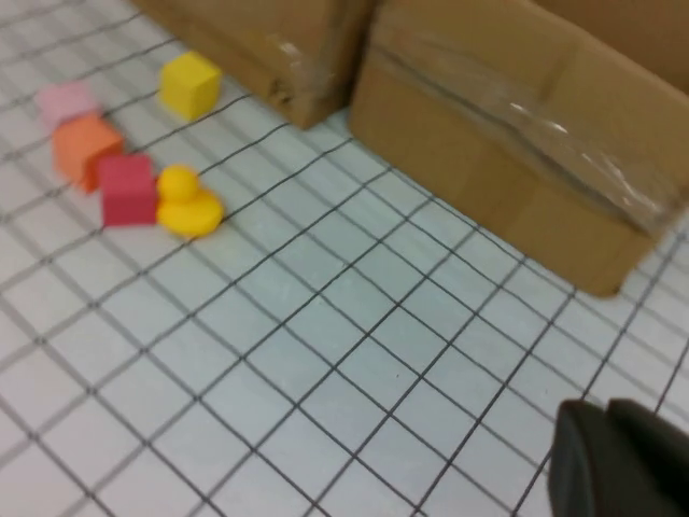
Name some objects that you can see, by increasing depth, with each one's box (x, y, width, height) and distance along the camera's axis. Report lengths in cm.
1. brown cardboard box: [350, 0, 339, 295]; 44.7 cm
2. pink cube: [98, 154, 60, 72]; 45.0 cm
3. orange block: [52, 114, 72, 79]; 46.0 cm
4. yellow rubber duck: [156, 165, 68, 73]; 46.6 cm
5. pink cube: [36, 82, 65, 49]; 47.9 cm
6. yellow cube: [160, 52, 62, 69]; 53.1 cm
7. brown cardboard box: [131, 0, 246, 128]; 54.2 cm

